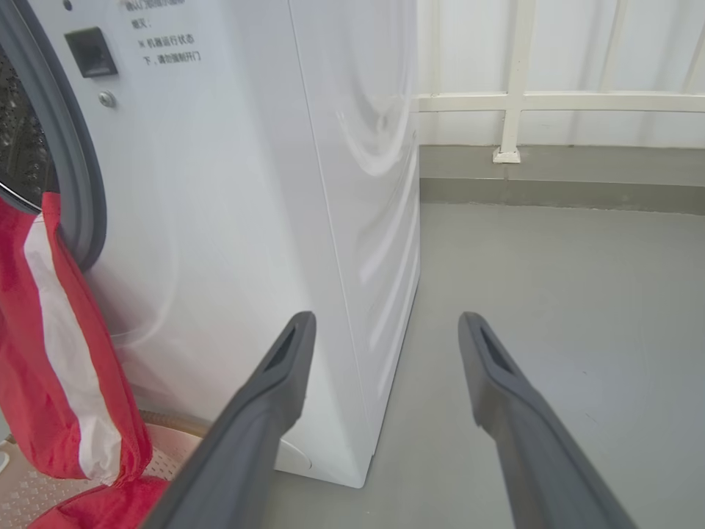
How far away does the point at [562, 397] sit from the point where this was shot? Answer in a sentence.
The distance between the lens and the point at [562, 397] is 470 millimetres.
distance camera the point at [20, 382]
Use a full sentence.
The distance between the camera and the point at [20, 382] comes out to 312 millimetres.
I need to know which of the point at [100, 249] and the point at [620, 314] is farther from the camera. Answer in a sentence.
Between the point at [100, 249] and the point at [620, 314], the one lying at greater depth is the point at [620, 314].
